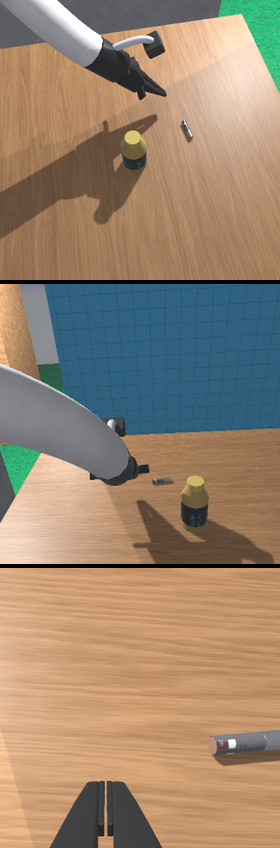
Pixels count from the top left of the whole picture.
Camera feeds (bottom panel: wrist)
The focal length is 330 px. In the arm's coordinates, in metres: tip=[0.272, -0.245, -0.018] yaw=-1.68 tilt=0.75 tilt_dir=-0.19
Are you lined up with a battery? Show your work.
Battery: at (251, 742)
Going straight down, the gripper lands at: (100, 798)
Offset right in the picture ≈ 0.078 m
Offset up in the picture ≈ 0.028 m
Picture right, in the arm's axes = (cos(yaw), sin(yaw)) = (cos(-1.68), sin(-1.68)) = (-0.109, -0.994)
Picture up, in the arm's axes = (-sin(yaw), cos(yaw)) = (0.994, -0.109)
Move = offset right × picture right + offset up × picture up = 0.078 × (-0.109, -0.994) + 0.028 × (0.994, -0.109) = (0.019, -0.081) m
Target = tip + move = (0.272, -0.245) + (0.019, -0.081) = (0.291, -0.326) m
Distance to move = √(0.019² + (-0.081)²) = 0.083 m
Lined up (within 0.02 m)? 0.083 ≥ 0.02, so no
